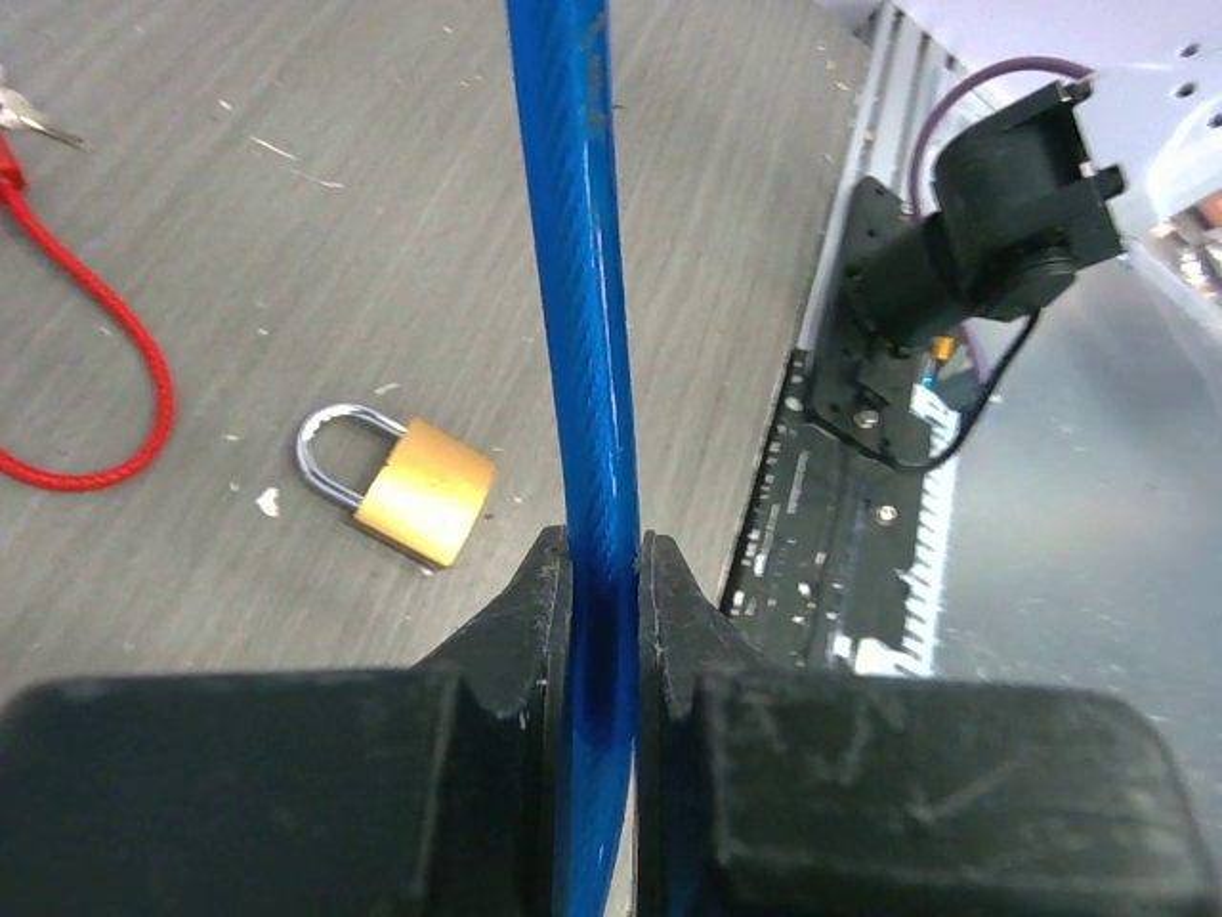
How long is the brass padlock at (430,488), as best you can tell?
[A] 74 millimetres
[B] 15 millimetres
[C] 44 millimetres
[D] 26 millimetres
A

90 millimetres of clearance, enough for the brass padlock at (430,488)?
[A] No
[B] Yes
B

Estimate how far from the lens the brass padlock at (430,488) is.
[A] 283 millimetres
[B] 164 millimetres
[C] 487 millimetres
A

